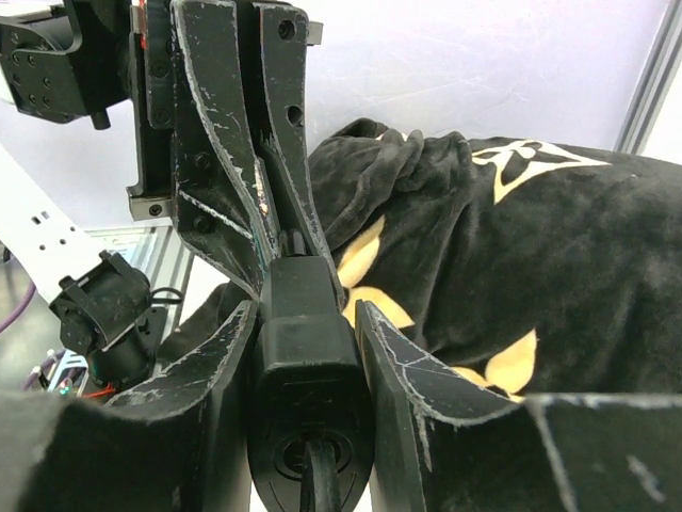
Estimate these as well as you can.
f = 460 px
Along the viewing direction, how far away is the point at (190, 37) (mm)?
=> 157 mm
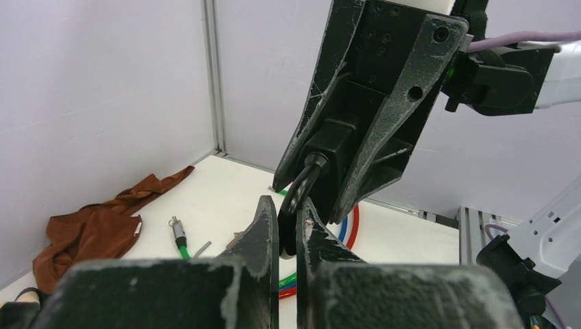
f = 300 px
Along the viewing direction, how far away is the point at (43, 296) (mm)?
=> 458 mm
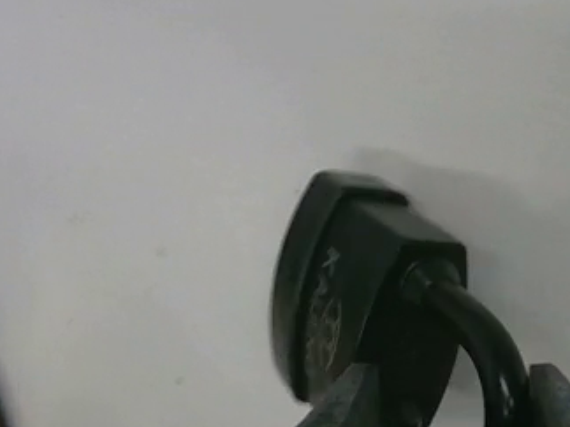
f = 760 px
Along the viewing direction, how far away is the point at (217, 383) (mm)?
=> 251 mm
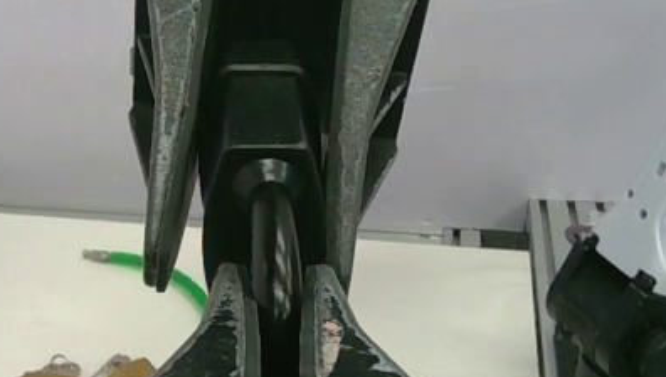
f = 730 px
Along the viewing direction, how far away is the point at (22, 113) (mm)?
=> 864 mm
